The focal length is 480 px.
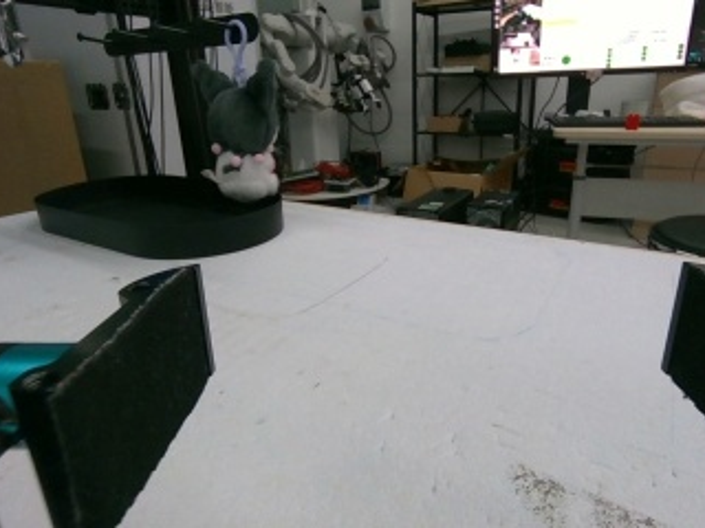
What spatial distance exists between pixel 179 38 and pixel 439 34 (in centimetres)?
299.0

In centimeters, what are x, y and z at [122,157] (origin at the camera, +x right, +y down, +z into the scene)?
(-100.8, -47.1, 217.5)

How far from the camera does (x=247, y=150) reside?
0.47m

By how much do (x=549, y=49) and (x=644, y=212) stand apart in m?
0.69

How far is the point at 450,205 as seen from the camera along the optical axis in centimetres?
172.4

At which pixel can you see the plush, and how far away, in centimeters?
(241,124), 46.8 centimeters

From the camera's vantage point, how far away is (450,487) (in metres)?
0.17

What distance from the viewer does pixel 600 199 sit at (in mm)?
1732

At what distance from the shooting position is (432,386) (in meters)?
0.22

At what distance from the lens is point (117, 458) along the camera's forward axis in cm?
6.4

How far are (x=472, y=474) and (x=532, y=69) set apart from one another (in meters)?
1.69

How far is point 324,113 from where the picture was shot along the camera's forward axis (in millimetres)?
3076

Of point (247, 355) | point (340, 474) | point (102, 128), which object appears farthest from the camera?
point (102, 128)

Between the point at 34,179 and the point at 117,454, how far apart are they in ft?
6.26

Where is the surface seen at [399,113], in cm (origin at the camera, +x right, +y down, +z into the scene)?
(33.6, -105.3, 332.5)

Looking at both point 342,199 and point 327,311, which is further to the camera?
point 342,199

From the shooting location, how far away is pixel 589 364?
0.23 m

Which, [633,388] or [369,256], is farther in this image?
[369,256]
